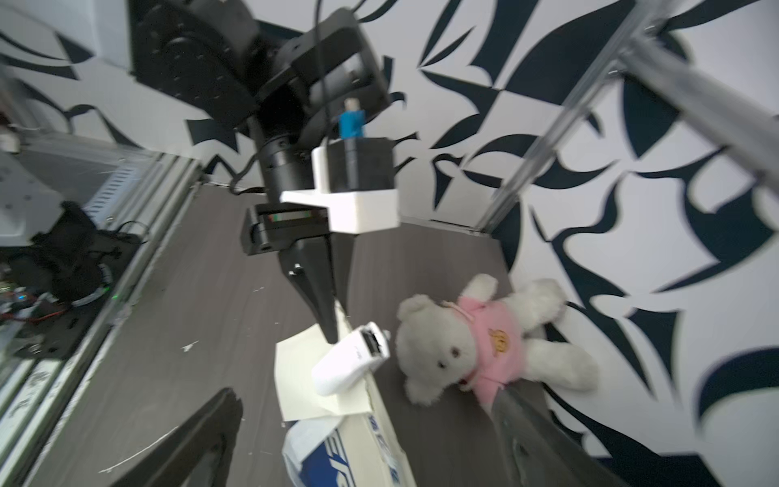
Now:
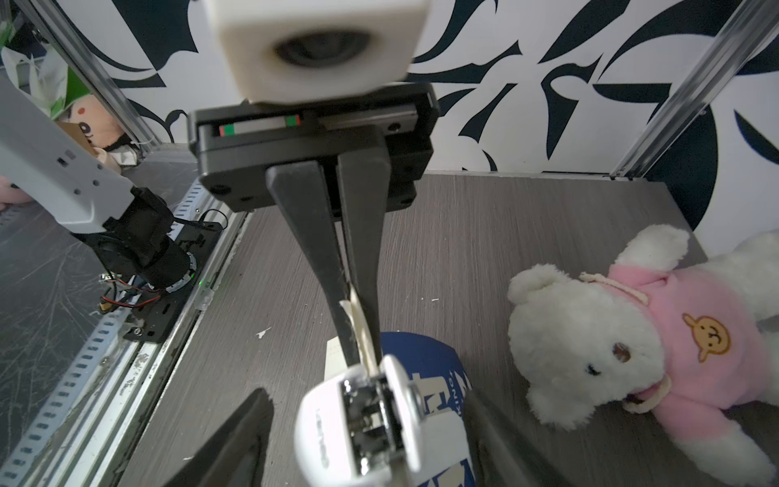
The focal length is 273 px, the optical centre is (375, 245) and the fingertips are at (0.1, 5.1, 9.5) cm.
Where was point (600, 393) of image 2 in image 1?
[445, 379]
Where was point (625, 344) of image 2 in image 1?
[457, 347]
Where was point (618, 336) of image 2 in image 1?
[455, 342]
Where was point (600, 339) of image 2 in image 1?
[446, 345]
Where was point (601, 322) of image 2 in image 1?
[448, 333]
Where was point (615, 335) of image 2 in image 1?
[453, 342]
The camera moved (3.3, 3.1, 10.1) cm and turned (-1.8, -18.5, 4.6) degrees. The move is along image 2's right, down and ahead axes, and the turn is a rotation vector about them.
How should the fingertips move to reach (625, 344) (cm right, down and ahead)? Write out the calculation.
Same point in image 1: (457, 347)
Lens distortion: small
Without the rotation = (457, 347) rotated by (1.8, 18.5, -4.6) degrees = (575, 342)
Parallax in x = 575 - 625 = -50 px
Pixels from centre = 575 - 375 = 200 px
Depth = (focal length * move right - pixels from centre * move ahead) / parallax = (273 * 3.3 - 200 * 10.1) / (-50) = (900.9 - 2020) / (-50) = -1119.1 / (-50) = 22.4 cm
Right of the camera ~ 20.6 cm
Down from the camera ~ 7.6 cm
From the fingertips = (right, down, depth) - fingertips = (20.6, 7.6, 22.4) - (0.1, 5.1, 9.5) = (20.5, 2.5, 12.9) cm
Between the fingers? no
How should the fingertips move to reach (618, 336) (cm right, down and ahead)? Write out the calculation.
Same point in image 1: (455, 342)
Lens distortion: small
Without the rotation = (455, 342) rotated by (1.8, 18.5, -4.6) degrees = (572, 337)
Parallax in x = 572 - 618 = -46 px
Pixels from centre = 572 - 375 = 197 px
Depth = (focal length * move right - pixels from centre * move ahead) / parallax = (273 * 3.3 - 197 * 10.1) / (-46) = (900.9 - 1989.7) / (-46) = -1088.8 / (-46) = 23.7 cm
Right of the camera ~ 21.3 cm
Down from the camera ~ 7.4 cm
From the fingertips = (right, down, depth) - fingertips = (21.3, 7.4, 23.7) - (0.1, 5.1, 9.5) = (21.2, 2.3, 14.2) cm
Between the fingers? no
